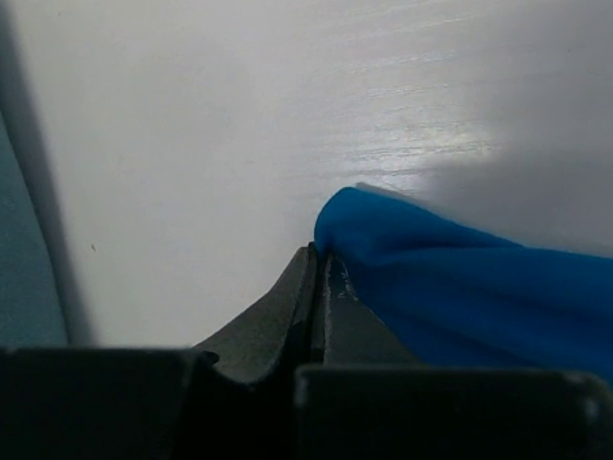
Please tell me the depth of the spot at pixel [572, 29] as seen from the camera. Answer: 12.2 cm.
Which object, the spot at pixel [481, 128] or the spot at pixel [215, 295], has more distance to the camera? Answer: The spot at pixel [215, 295].
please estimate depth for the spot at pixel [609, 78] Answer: 12.1 cm.
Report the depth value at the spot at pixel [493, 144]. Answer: 13.4 cm.
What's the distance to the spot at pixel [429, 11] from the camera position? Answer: 13.4 cm.
